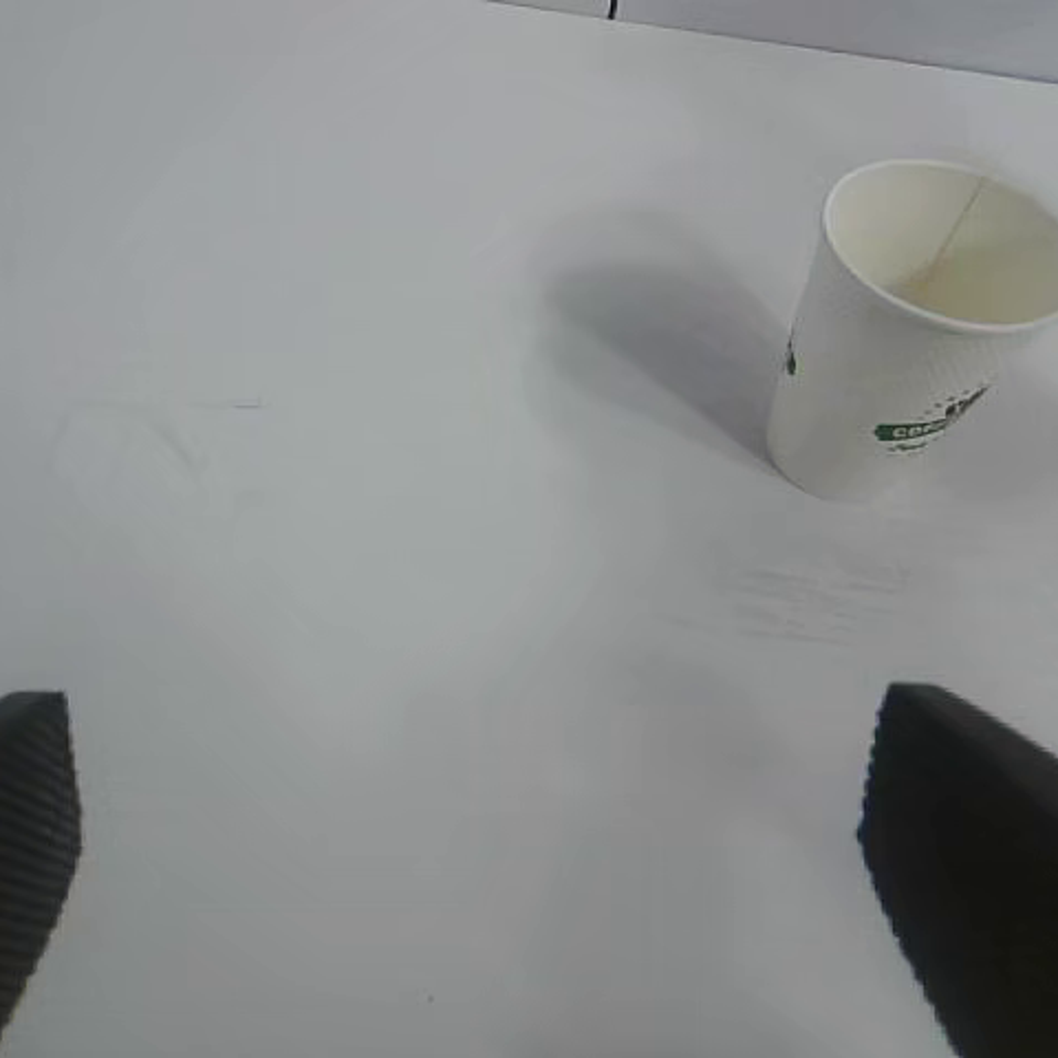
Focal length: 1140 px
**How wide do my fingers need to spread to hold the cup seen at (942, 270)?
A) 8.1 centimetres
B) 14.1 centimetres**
A) 8.1 centimetres

